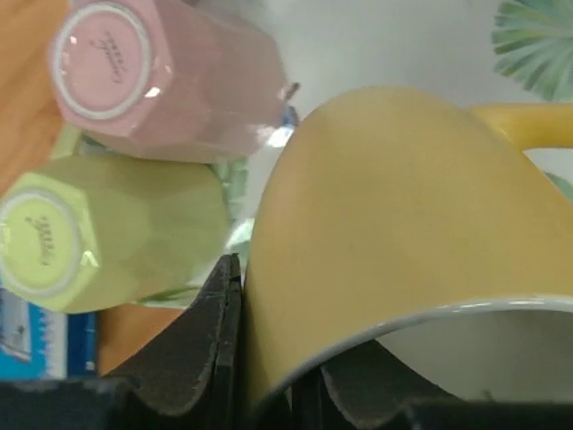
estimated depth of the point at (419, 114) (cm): 13.1
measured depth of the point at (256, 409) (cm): 9.2
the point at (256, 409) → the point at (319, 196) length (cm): 4.3
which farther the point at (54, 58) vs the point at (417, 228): point at (54, 58)
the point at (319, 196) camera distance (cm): 11.5
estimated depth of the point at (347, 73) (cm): 31.3
